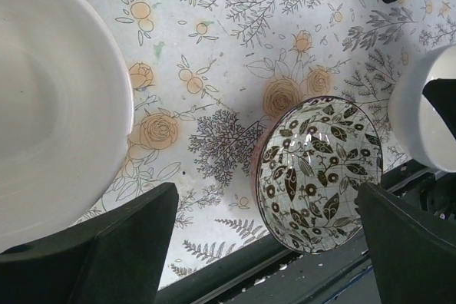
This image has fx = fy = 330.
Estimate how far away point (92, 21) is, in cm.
12.9
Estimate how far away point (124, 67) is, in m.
0.136
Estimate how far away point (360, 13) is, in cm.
31.7
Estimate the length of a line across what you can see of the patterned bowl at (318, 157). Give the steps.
Actual size ≈ 11.4 cm
Edge pixels: (285, 246), (345, 100)
Size in pixels = sqrt((345 - 285)^2 + (246 - 100)^2) = 158 px
